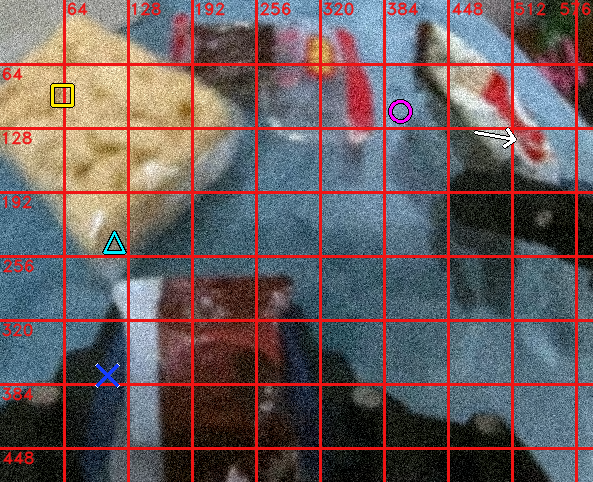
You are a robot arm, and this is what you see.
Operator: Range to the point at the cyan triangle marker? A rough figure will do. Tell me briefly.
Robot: Roughly 0.10 m.
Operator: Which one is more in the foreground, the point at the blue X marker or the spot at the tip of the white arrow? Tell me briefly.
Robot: It looks like the point at the blue X marker is nearer.
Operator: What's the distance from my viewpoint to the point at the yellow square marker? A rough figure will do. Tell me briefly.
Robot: Around 0.11 m.
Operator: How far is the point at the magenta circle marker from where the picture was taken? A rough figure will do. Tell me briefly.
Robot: Maybe 0.19 m.
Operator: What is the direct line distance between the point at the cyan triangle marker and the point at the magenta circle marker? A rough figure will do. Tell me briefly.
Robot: approx 0.14 m
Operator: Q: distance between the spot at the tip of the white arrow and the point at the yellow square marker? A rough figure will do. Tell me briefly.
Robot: That's roughly 0.14 m.
